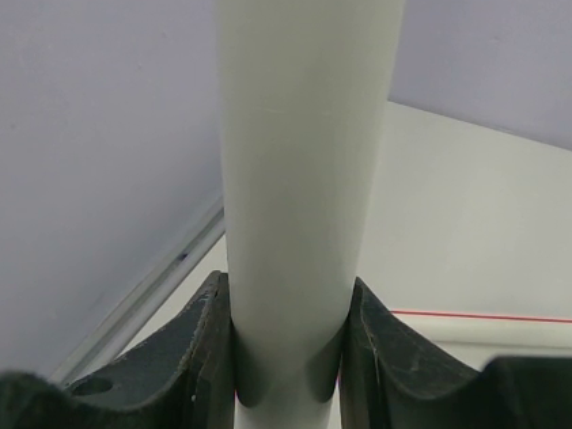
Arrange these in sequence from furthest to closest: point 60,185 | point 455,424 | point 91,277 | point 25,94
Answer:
point 91,277, point 60,185, point 25,94, point 455,424

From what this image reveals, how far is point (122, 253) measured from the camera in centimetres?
49.0

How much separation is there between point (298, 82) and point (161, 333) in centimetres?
5.3

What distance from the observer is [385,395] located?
6.6cm

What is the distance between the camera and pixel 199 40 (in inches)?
19.00

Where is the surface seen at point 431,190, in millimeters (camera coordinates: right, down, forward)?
(155, -25, 564)

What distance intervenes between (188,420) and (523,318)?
1.414 ft

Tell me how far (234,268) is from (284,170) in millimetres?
29

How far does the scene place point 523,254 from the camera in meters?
0.492

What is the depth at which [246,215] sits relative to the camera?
0.093 meters

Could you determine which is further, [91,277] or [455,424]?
[91,277]

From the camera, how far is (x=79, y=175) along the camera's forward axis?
40.8 centimetres

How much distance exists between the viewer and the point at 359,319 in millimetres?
106

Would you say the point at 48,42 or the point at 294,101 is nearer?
the point at 294,101

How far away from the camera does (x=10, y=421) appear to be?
33 millimetres

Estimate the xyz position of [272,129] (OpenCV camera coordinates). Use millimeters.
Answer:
(-2, -13, 79)

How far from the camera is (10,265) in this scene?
377 mm

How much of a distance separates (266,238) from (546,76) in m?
0.591

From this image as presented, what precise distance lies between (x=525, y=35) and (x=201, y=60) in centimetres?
34.7

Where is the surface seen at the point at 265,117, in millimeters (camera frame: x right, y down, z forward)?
(-3, -14, 78)

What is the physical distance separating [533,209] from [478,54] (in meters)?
0.191

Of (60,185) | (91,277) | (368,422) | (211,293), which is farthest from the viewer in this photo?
(91,277)

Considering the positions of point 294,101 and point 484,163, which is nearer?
point 294,101
